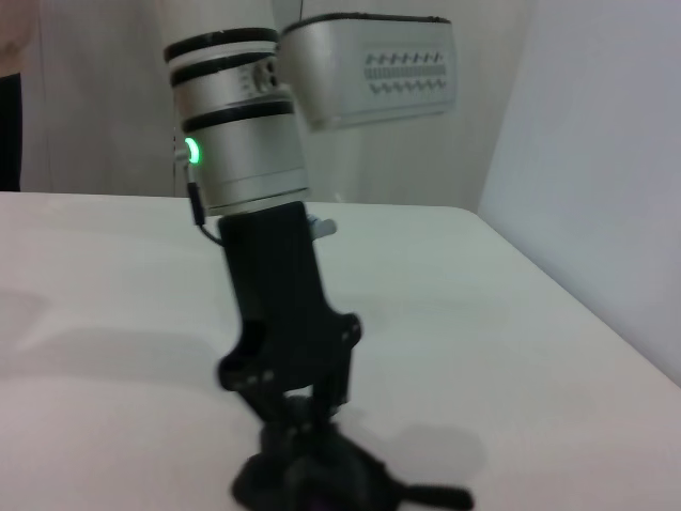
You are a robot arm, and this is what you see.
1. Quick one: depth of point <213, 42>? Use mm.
289 mm
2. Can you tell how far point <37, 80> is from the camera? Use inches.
67 in
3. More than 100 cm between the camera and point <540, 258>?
No
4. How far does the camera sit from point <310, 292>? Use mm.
322 mm
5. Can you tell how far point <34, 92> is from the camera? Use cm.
171 cm
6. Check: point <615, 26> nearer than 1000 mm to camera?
Yes
